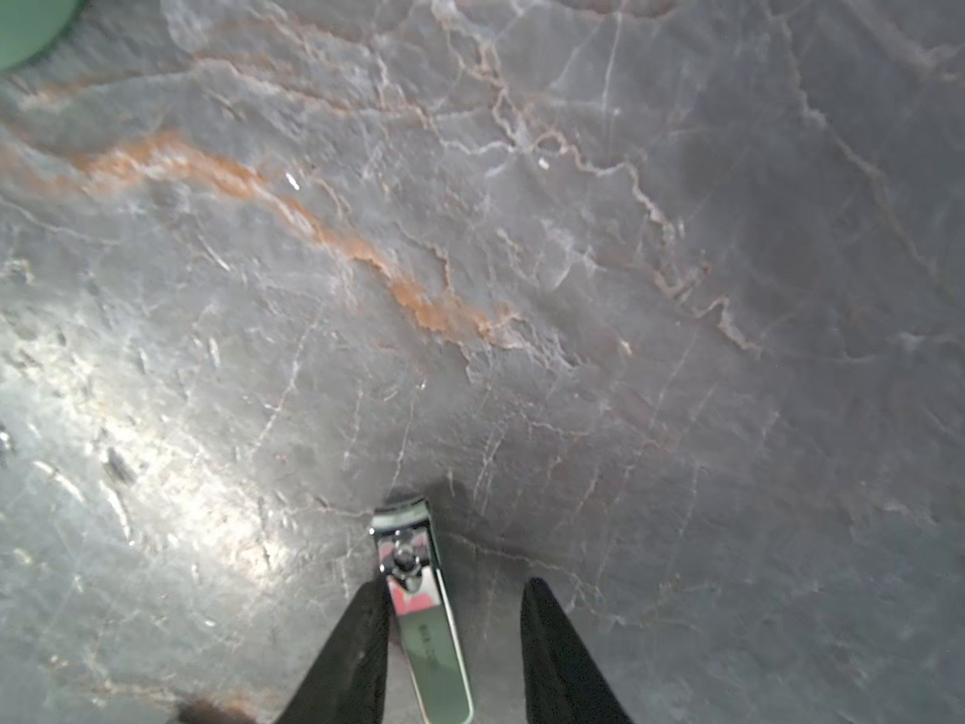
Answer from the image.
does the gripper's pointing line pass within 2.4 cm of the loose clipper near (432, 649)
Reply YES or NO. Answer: YES
